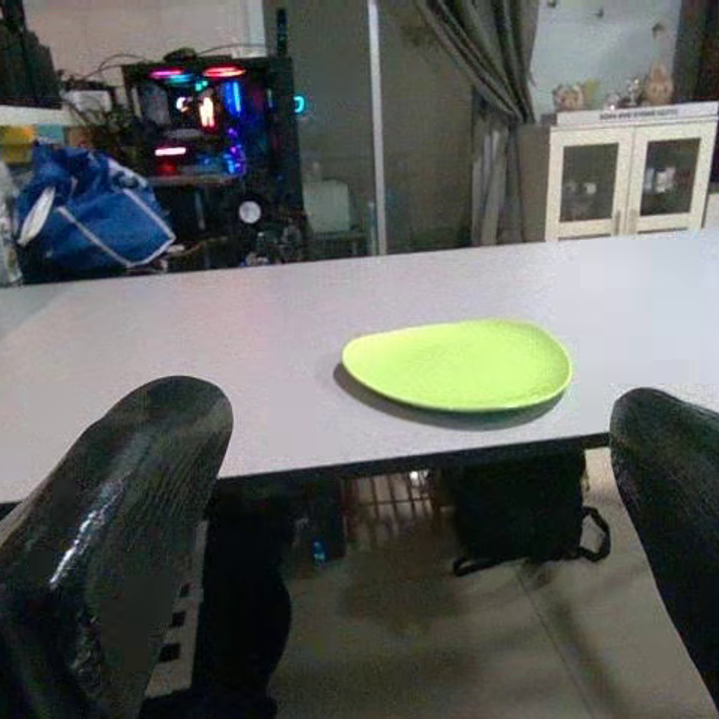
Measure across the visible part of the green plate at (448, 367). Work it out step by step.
Real size ~ 20.3 cm
Opposite edges: (342, 367), (572, 367)
Size in the image = 572 - 342 = 230 px
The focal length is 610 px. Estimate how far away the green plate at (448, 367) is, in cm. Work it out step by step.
Depth = focal length * real size / size in the image = 610 * 20.3 / 230 = 53.8 cm
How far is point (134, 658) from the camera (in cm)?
6.9
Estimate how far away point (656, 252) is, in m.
0.953
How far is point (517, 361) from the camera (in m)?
0.560
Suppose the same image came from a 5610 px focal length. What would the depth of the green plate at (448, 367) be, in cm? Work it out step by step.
Depth = focal length * real size / size in the image = 5610 * 20.3 / 230 = 495.1 cm
